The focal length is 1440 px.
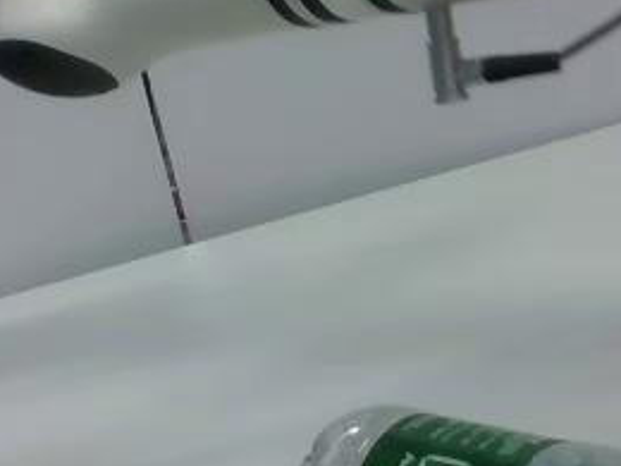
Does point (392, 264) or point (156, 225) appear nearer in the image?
point (392, 264)

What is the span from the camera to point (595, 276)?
68.5cm

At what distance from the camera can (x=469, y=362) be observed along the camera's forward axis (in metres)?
0.622

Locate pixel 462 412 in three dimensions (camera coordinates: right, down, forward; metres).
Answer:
(0.061, 0.072, 0.577)

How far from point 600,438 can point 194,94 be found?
430 mm

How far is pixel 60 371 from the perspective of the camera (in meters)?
0.719

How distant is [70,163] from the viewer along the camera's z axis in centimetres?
86.4

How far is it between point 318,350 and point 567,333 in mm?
118

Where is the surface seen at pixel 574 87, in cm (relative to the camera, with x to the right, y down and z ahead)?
(16.9, -9.3, 92.3)

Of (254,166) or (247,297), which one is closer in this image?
(247,297)

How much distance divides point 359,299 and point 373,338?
0.056 meters

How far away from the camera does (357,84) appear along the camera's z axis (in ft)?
2.955

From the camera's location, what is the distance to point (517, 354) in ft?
2.023

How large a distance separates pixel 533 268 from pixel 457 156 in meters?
0.222

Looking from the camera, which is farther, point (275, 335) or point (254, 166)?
point (254, 166)

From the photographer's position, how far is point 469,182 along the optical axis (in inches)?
34.61

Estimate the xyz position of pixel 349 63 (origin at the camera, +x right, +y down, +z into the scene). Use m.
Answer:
(0.024, -0.105, 0.897)

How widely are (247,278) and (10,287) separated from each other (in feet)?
0.541

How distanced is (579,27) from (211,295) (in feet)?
1.004

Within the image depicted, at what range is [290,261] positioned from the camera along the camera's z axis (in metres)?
0.807

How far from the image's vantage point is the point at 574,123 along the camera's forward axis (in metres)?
0.930
